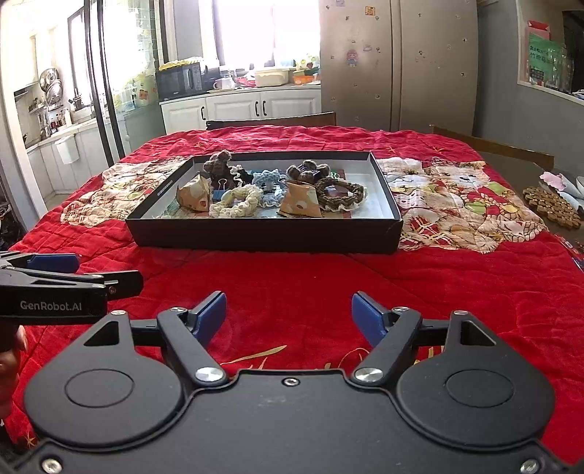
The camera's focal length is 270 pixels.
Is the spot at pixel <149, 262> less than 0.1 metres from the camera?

No.

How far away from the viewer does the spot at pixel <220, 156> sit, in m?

Around 0.395 metres.

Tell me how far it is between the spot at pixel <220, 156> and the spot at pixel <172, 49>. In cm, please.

Around 239.2 centimetres.

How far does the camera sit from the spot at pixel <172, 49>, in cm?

Around 192.2 centimetres.

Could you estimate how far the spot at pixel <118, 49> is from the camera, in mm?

Around 1451 millimetres.

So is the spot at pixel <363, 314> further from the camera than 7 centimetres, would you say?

Yes.

